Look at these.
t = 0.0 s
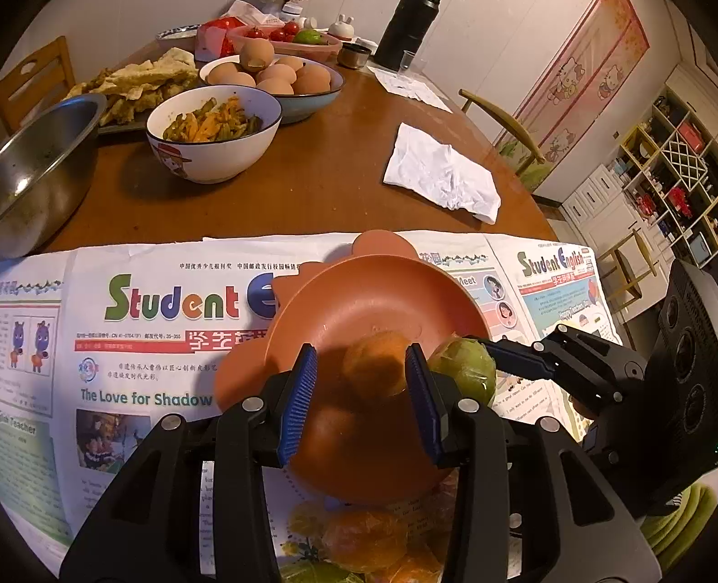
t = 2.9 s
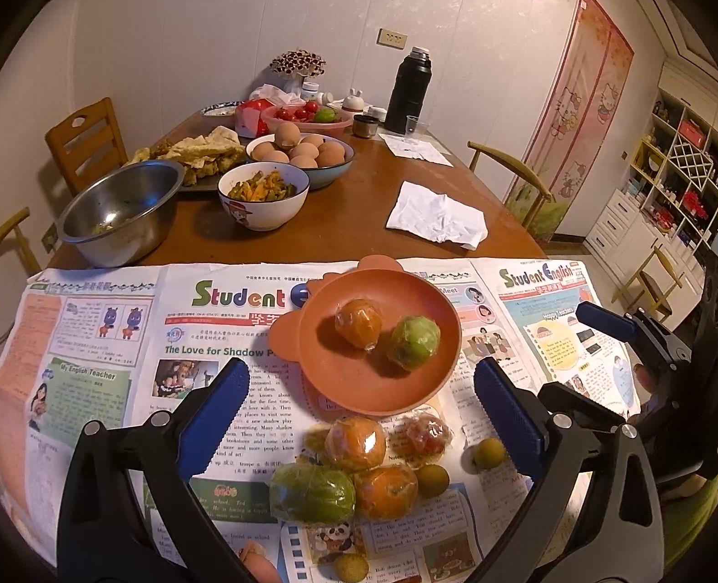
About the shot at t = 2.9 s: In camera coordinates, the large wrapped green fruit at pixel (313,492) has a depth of 0.129 metres.
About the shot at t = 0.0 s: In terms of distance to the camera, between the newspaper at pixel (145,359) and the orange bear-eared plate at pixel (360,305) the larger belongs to the orange bear-eared plate.
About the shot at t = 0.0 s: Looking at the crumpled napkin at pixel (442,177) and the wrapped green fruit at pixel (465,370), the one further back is the crumpled napkin.
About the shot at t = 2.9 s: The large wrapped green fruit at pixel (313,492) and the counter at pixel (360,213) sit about 0.354 metres from each other.
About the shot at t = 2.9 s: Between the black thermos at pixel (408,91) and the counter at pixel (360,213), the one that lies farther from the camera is the black thermos.
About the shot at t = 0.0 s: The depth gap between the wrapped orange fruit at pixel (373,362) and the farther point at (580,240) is 2.105 metres.
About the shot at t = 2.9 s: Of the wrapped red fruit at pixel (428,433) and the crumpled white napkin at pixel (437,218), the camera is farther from the crumpled white napkin.
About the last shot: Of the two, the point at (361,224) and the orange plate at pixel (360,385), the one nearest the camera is the orange plate at pixel (360,385).
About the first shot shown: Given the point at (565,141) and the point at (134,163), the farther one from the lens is the point at (565,141).
